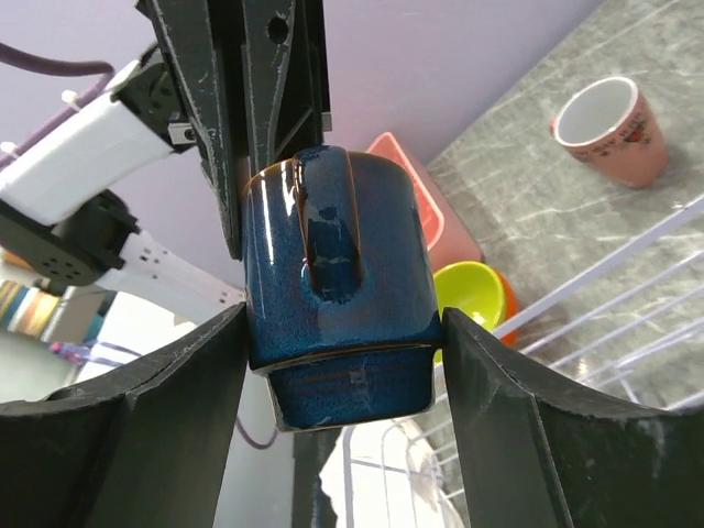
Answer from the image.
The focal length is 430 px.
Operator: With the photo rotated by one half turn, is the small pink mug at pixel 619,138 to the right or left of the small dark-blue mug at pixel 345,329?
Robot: left
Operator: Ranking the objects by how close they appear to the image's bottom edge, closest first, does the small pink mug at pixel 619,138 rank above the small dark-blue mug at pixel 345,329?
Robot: no
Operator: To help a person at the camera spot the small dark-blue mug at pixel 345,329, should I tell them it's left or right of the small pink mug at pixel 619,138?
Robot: left
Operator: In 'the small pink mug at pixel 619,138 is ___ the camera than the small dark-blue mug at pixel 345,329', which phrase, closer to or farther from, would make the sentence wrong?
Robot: closer to
